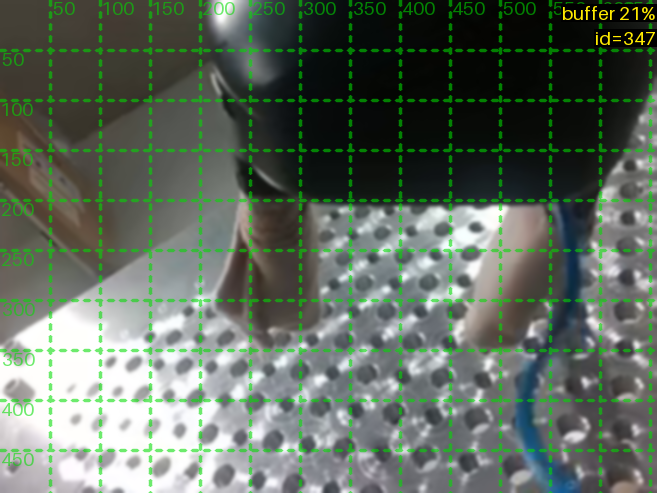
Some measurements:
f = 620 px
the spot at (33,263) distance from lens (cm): 139
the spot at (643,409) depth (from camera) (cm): 17
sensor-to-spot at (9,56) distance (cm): 202
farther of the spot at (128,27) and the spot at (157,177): spot at (128,27)
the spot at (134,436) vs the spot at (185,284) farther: spot at (185,284)
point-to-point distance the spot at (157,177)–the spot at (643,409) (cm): 179
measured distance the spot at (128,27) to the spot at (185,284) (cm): 209
